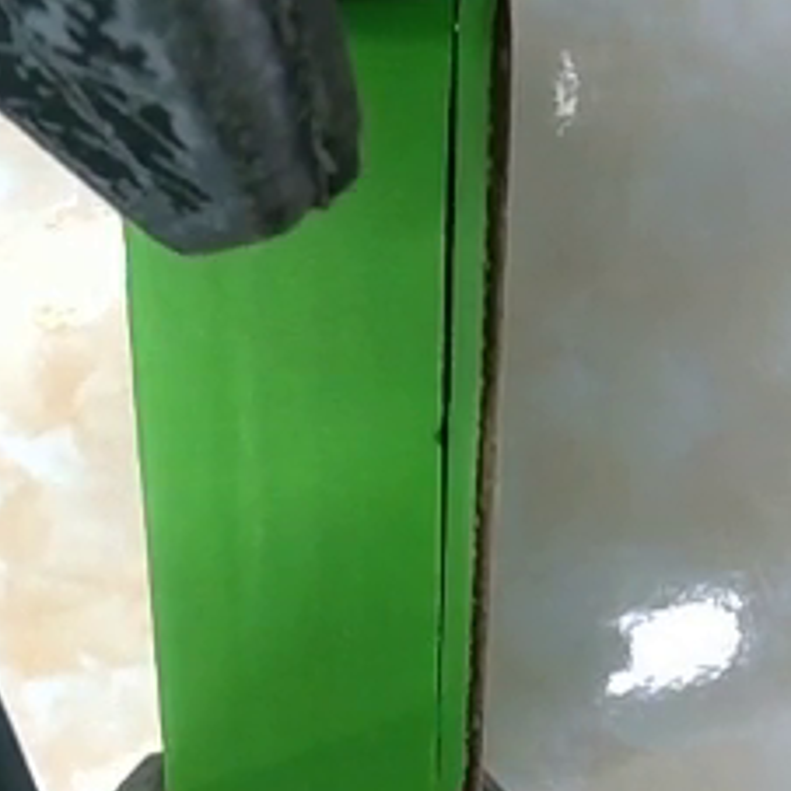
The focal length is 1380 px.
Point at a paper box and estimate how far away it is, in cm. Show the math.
Location: (306, 610)
Edge pixels: (149, 561), (482, 578)
Apparent size = sqrt((482 - 149)^2 + (578 - 561)^2) = 333 px
True size: about 2.6 cm
Distance = focal length * true size / apparent size = 1380 * 2.6 / 333 = 10.8 cm
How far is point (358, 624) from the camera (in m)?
0.107
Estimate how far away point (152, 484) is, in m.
0.105
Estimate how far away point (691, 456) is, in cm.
19.5
